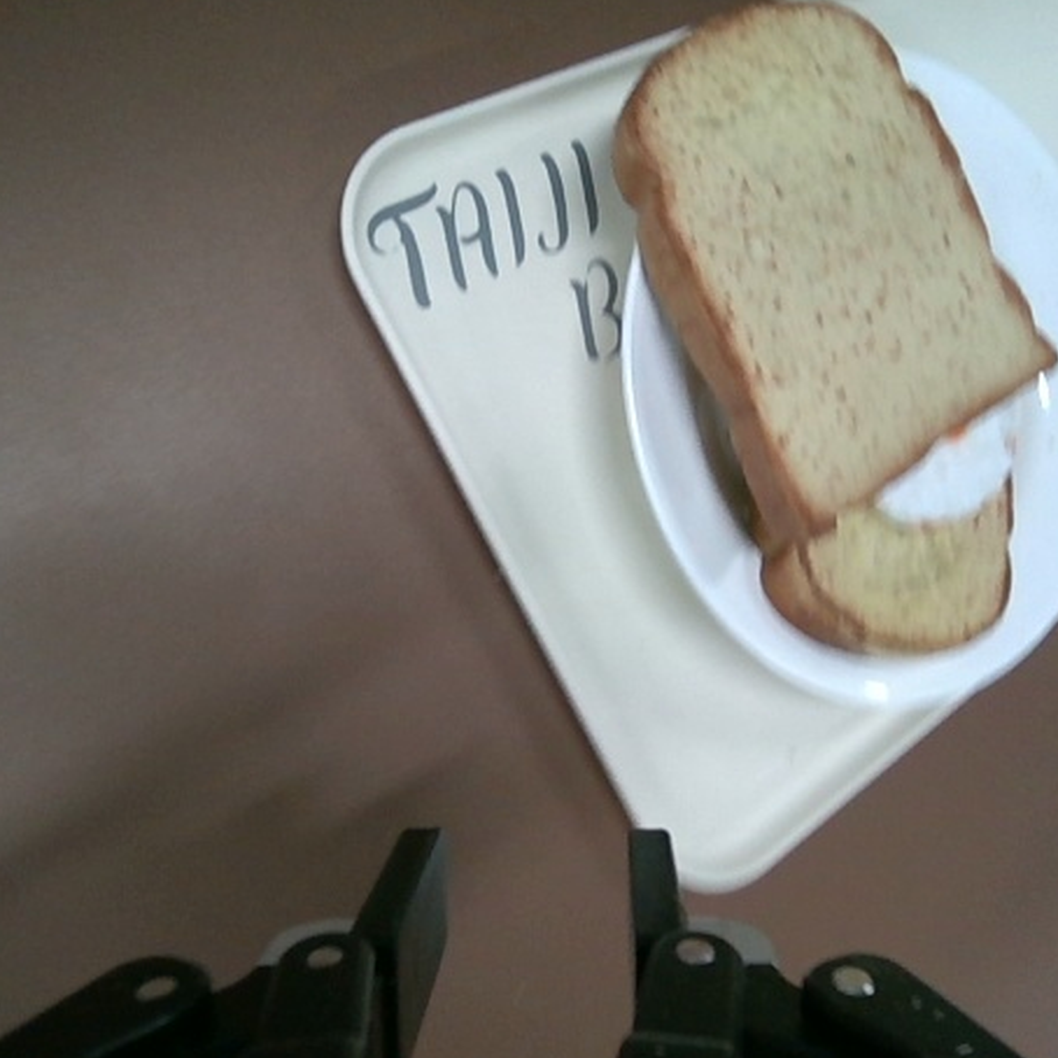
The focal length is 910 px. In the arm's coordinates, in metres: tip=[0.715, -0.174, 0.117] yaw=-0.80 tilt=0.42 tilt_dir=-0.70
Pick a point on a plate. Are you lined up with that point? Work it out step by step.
Plate: pixel (1049, 229)
Going straight down, the gripper lands at: (400, 734)
Error right in the image: about 0.248 m
Error up in the image: about 0.169 m
Image right, in the arm's axes = (cos(yaw), sin(yaw)) = (cos(-0.80), sin(-0.80)) = (0.697, -0.717)
Image up, in the arm's axes = (-sin(yaw), cos(yaw)) = (0.717, 0.697)
Move = error right * image right + error up * image up = 0.248 * (0.697, -0.717) + 0.169 * (0.717, 0.697) = (0.294, -0.060) m
Target = tip + move = (0.715, -0.174) + (0.294, -0.060) = (1.009, -0.234) m
Distance to move = sqrt(0.294^2 + (-0.060)^2) = 0.300 m
Lined up (within 0.02 m)? 0.300 >= 0.02, so no
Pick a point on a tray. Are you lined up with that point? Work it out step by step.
Tray: pixel (516, 413)
Going straight down, the gripper lands at: (400, 734)
Error right in the image: about 0.041 m
Error up in the image: about 0.097 m
Image right, in the arm's axes = (cos(yaw), sin(yaw)) = (cos(-0.80), sin(-0.80)) = (0.697, -0.717)
Image up, in the arm's axes = (-sin(yaw), cos(yaw)) = (0.717, 0.697)
Move = error right * image right + error up * image up = 0.041 * (0.697, -0.717) + 0.097 * (0.717, 0.697) = (0.098, 0.038) m
Target = tip + move = (0.715, -0.174) + (0.098, 0.038) = (0.813, -0.136) m
Distance to move = sqrt(0.098^2 + 0.038^2) = 0.105 m
Lined up (within 0.02 m)? 0.105 >= 0.02, so no
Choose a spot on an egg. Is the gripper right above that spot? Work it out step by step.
Egg: pixel (956, 467)
Going straight down, the gripper lands at: (400, 734)
Error right in the image: about 0.191 m
Error up in the image: about 0.078 m
Image right, in the arm's axes = (cos(yaw), sin(yaw)) = (cos(-0.80), sin(-0.80)) = (0.697, -0.717)
Image up, in the arm's axes = (-sin(yaw), cos(yaw)) = (0.717, 0.697)
Move = error right * image right + error up * image up = 0.191 * (0.697, -0.717) + 0.078 * (0.717, 0.697) = (0.189, -0.083) m
Target = tip + move = (0.715, -0.174) + (0.189, -0.083) = (0.904, -0.257) m
Distance to move = sqrt(0.189^2 + (-0.083)^2) = 0.206 m
Lined up (within 0.02 m)? 0.206 >= 0.02, so no
